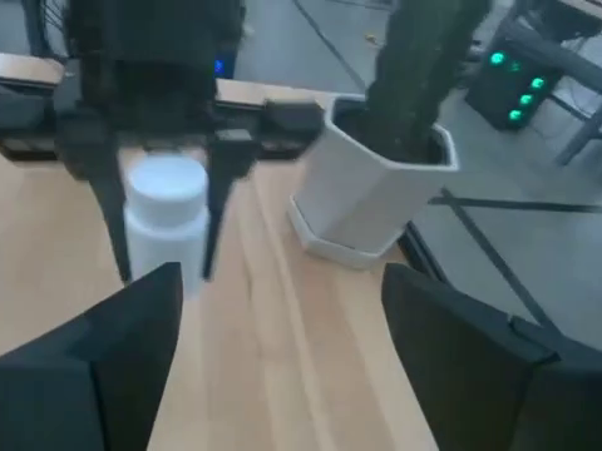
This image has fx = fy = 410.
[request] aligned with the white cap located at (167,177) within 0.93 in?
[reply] no
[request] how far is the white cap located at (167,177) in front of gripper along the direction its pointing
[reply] 3.5 in
